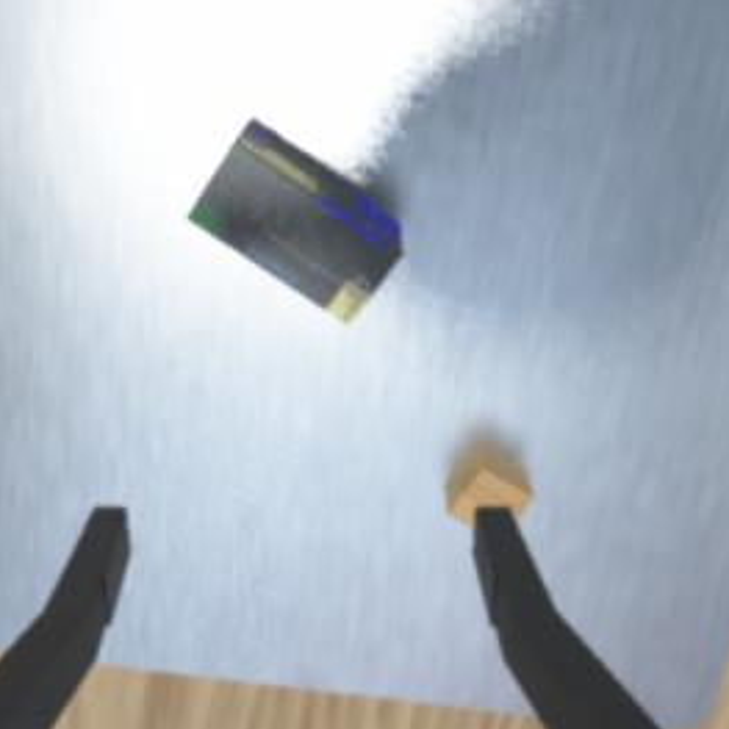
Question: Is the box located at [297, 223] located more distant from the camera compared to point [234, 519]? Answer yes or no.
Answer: no

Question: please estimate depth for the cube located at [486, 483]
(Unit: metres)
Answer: approximately 0.398 metres

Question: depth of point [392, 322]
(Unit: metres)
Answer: approximately 0.399 metres

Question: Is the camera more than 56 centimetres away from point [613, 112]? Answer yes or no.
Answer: no

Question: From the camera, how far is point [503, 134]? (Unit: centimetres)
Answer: approximately 37.3 centimetres

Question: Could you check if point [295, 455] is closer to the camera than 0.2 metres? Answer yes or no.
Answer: no

